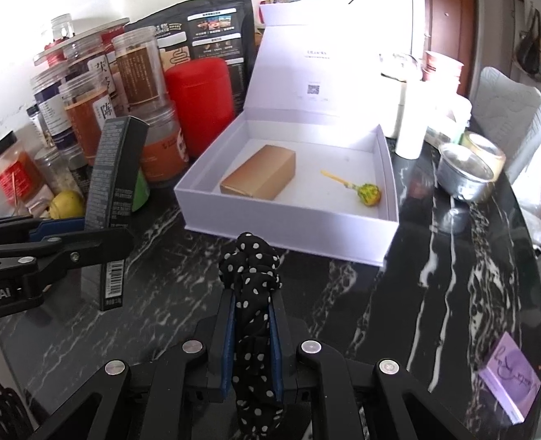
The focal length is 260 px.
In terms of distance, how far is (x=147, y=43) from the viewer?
232mm

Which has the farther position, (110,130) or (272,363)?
(110,130)

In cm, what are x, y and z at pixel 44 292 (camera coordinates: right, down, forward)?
(-28.5, 9.0, 21.9)

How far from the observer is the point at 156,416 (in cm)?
4.3

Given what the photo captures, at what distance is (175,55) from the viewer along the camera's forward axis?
0.36 meters

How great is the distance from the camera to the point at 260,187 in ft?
0.89

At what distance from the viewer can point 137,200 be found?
12.01 inches

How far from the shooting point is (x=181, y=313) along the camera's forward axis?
8.34 inches

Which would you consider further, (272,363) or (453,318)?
(453,318)

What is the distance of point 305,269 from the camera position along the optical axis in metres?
0.24

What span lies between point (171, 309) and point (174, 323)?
1.4 centimetres

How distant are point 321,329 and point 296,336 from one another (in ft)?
0.42

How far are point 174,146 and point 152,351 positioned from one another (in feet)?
0.85

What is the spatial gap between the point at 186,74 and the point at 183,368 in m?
0.35

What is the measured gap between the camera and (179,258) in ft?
0.85

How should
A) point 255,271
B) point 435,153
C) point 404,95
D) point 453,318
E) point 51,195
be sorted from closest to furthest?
point 255,271, point 453,318, point 51,195, point 404,95, point 435,153

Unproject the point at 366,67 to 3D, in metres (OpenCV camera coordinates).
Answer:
(0.167, -0.258, 0.357)

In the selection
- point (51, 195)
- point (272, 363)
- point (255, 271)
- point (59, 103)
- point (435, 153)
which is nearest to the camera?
point (272, 363)

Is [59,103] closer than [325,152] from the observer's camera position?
Yes

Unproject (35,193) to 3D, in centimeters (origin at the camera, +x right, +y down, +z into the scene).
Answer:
(-35.2, -4.6, 26.1)

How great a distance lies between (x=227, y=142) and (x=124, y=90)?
0.17 m

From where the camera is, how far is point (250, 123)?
40.8 centimetres

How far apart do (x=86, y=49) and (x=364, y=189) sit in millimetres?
398
